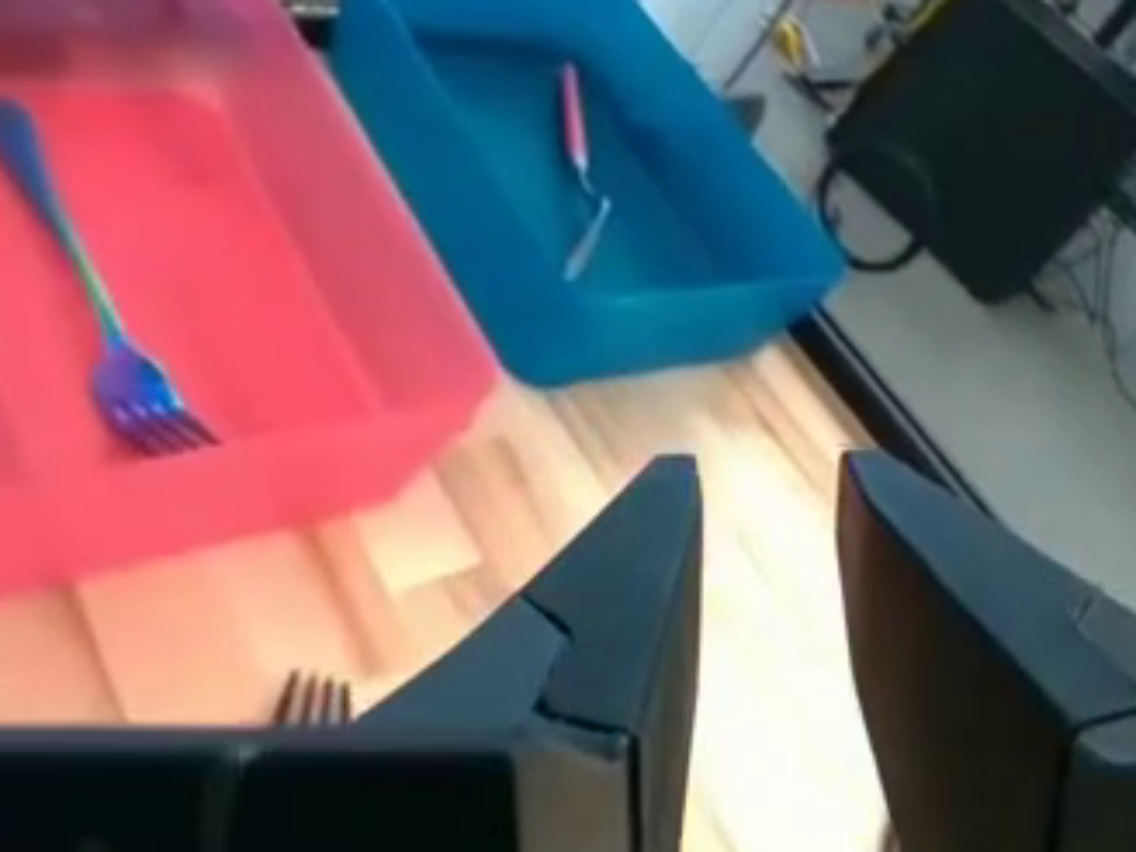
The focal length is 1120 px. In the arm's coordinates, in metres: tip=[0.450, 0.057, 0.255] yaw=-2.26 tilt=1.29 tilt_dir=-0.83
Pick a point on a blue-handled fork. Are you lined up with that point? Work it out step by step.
Blue-handled fork: pixel (133, 386)
Spot straight below the gripper: below the image
Error right in the image ≈ -0.097 m
Error up in the image ≈ 0.213 m
Image right, in the arm's axes = (cos(yaw), sin(yaw)) = (cos(-2.26), sin(-2.26)) = (-0.636, -0.772)
Image up, in the arm's axes = (-sin(yaw), cos(yaw)) = (0.772, -0.636)
Move = error right × image right + error up × image up = -0.097 × (-0.636, -0.772) + 0.213 × (0.772, -0.636) = (0.226, -0.061) m
New position = tip + move = (0.450, 0.057) + (0.226, -0.061) = (0.676, -0.004) m
Length of the move = √(0.226² + (-0.061)²) = 0.234 m
Lined up (within 0.02 m)? 0.234 ≥ 0.02, so no
